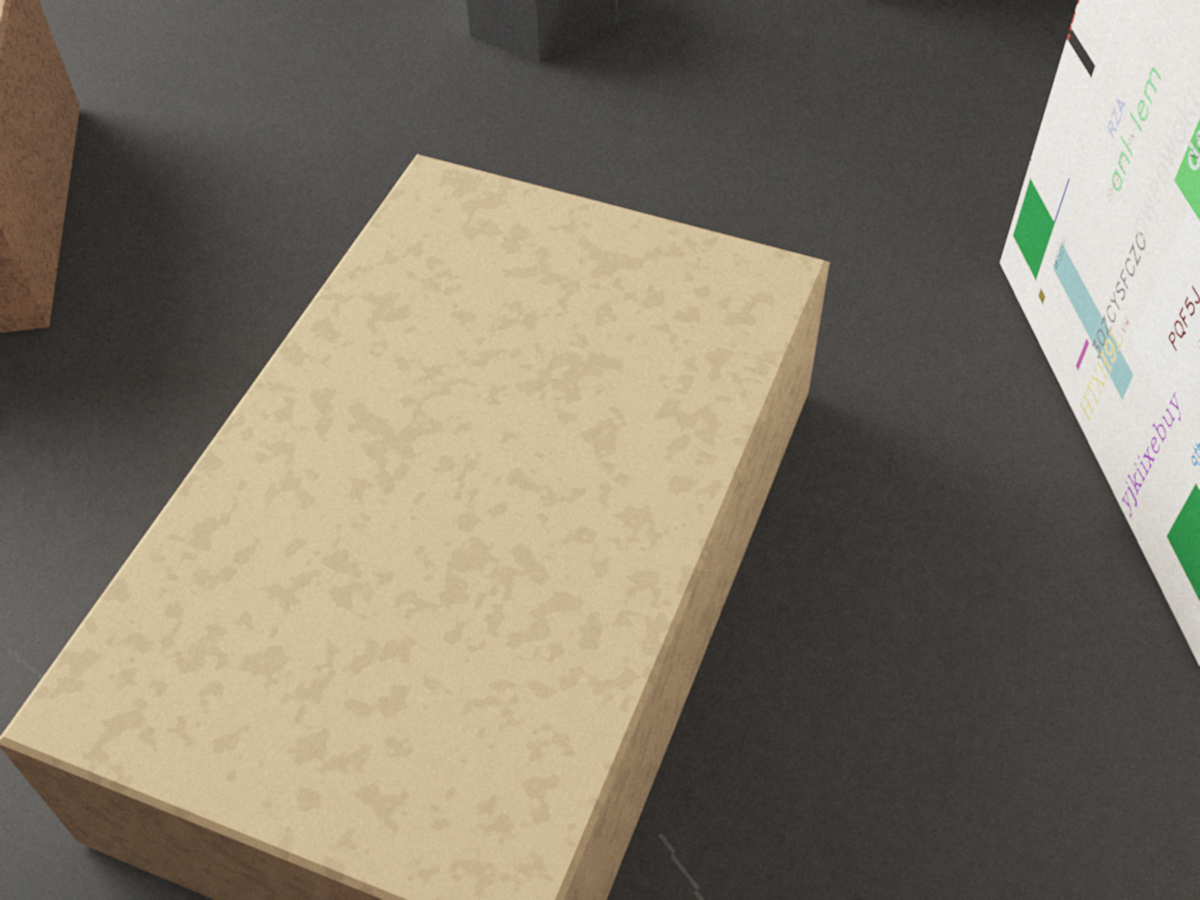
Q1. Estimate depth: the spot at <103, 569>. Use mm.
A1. 220 millimeters

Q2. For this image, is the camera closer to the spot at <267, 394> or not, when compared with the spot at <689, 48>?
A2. Yes

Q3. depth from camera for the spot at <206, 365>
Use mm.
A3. 246 millimeters

